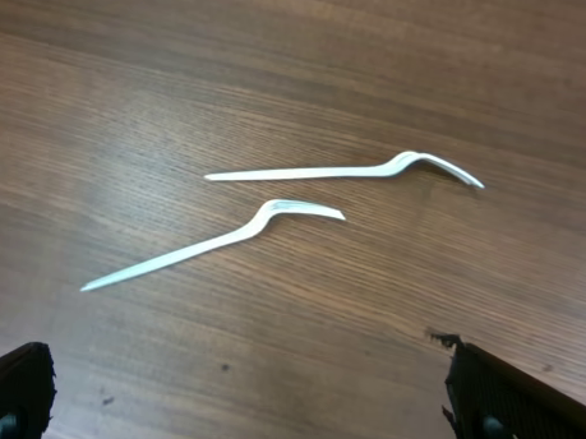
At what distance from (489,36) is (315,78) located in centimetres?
11.9

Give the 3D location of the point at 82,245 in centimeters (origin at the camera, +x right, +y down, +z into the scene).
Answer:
(-13.7, 1.7, 25.8)

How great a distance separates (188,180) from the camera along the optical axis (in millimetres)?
266

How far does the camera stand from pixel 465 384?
9.3 cm

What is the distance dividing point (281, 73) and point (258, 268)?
0.130 metres

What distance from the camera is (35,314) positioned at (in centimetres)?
25.2

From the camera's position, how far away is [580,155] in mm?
284

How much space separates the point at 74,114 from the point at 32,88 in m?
0.035

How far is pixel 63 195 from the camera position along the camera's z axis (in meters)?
0.260

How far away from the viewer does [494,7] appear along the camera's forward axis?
28.9 cm

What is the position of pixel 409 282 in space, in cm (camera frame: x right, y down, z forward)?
(7.2, 4.0, 27.0)

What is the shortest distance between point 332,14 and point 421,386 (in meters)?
0.248

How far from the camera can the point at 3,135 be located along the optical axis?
26.0 centimetres

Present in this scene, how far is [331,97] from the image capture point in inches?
10.89

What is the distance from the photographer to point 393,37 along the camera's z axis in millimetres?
283

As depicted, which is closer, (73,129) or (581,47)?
(73,129)

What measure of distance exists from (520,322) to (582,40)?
19.1 centimetres

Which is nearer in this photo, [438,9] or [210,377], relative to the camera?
[210,377]

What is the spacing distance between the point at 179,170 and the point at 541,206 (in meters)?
0.235

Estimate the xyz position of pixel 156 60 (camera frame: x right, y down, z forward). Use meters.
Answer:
(-0.093, -0.108, 0.271)
